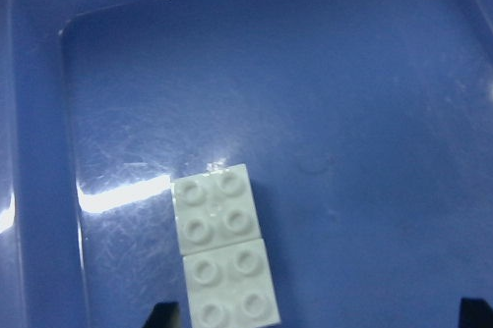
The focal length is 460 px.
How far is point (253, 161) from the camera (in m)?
0.214
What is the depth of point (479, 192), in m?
0.203
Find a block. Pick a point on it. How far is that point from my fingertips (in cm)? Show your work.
Where the fingertips would meet: at (317, 310), depth ≈ 16.0 cm
Block: at (232, 300), depth ≈ 17.4 cm
Forward = object depth − fingertip depth = 17.4 − 16.0 = 1.4 cm
Right of the fingertips ≈ -3.1 cm
Down from the fingertips ≈ 0.1 cm
Straight-line distance = √(forward² + right² + down²) = √(1.4² + (-3.1)² + 0.1²) = 3.4 cm
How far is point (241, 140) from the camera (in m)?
0.218
